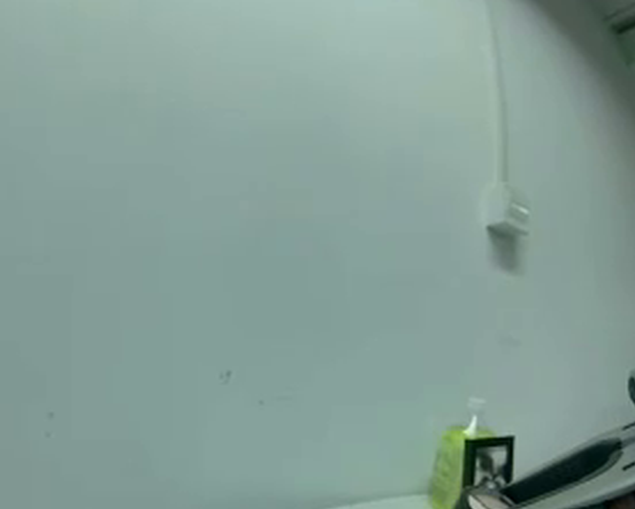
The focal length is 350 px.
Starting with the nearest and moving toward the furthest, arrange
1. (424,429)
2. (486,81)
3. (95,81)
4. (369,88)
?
(95,81) < (424,429) < (369,88) < (486,81)

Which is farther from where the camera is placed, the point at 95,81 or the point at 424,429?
the point at 424,429

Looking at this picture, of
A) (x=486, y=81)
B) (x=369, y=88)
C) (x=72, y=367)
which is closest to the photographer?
(x=72, y=367)

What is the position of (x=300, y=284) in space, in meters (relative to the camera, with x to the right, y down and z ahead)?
(-0.027, 0.046, 0.549)

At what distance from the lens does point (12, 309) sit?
0.39m

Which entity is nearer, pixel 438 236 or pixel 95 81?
pixel 95 81

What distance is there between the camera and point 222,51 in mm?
577

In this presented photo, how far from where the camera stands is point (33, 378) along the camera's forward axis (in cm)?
37.9

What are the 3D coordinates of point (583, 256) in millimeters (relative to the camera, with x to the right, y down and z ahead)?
(753, -36, 882)

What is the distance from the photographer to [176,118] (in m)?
0.53

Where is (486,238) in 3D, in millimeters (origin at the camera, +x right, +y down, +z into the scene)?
(358, -47, 723)

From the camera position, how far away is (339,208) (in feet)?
1.97

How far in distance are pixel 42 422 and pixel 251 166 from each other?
488mm

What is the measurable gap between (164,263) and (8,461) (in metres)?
0.37

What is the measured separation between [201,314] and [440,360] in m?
0.44

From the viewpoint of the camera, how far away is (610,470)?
0.12 meters

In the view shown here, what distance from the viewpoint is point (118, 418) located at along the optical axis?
409 mm

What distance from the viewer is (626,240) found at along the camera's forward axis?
1.03 m

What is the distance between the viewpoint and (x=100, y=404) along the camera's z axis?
40.5 cm

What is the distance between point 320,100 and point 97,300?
0.49m

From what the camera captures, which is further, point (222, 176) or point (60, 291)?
point (222, 176)

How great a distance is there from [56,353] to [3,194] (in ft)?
0.80

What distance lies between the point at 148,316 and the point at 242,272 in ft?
0.49
